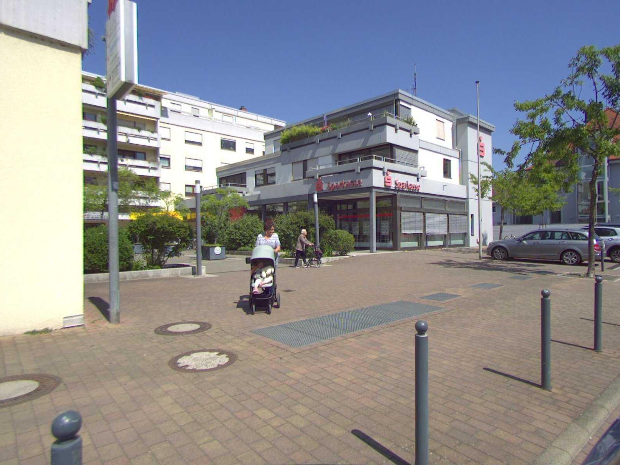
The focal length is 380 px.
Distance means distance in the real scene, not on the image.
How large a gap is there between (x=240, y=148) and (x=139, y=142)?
11.9 m

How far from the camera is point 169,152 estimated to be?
3890 cm

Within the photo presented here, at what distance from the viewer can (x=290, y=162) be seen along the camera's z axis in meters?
28.6

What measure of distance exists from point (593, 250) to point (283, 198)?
17.8 meters

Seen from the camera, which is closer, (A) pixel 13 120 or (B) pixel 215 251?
(A) pixel 13 120

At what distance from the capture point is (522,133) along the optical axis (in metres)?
12.8

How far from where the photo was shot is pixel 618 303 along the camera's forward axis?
7580 mm

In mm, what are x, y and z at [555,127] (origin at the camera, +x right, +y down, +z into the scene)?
(7721, -3177, 11869)

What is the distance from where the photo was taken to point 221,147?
42.8 meters

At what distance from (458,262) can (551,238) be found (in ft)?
14.0

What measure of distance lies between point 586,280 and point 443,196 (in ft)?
50.8

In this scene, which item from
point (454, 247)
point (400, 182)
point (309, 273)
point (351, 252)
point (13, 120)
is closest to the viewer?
point (13, 120)

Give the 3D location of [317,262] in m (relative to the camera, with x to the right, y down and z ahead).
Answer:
(0.30, 1.13, 15.15)

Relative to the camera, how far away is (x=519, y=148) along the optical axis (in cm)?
1241

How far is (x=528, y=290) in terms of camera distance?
8.89 metres

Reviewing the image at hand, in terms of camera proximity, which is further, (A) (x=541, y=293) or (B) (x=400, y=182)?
(B) (x=400, y=182)

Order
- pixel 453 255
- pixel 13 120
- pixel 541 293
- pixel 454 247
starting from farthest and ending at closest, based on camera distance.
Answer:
pixel 454 247, pixel 453 255, pixel 541 293, pixel 13 120

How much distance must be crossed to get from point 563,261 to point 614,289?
25.1 ft

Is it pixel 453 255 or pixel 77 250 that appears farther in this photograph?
pixel 453 255

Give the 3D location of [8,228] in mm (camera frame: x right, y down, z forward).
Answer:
(-3927, -55, 5131)

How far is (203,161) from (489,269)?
3420cm

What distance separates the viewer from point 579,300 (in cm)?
789

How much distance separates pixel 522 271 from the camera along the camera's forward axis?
42.9 ft
